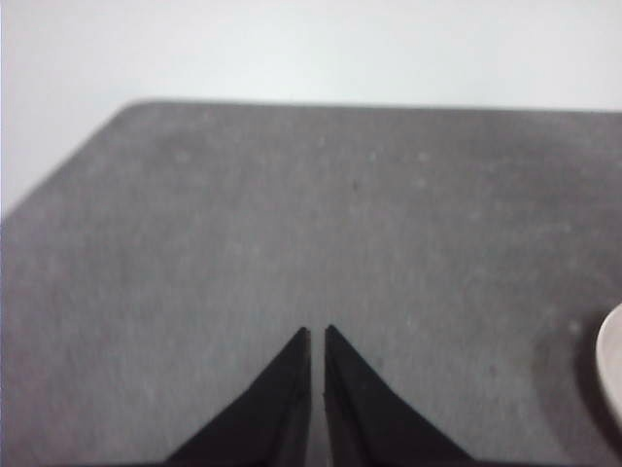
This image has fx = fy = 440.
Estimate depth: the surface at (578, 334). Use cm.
approx. 32.4 cm
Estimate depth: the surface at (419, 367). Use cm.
approx. 29.6 cm
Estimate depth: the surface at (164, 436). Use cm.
approx. 25.2 cm
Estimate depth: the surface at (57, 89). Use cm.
approx. 69.9 cm
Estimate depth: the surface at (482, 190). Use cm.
approx. 49.8 cm
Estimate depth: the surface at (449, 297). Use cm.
approx. 35.4 cm
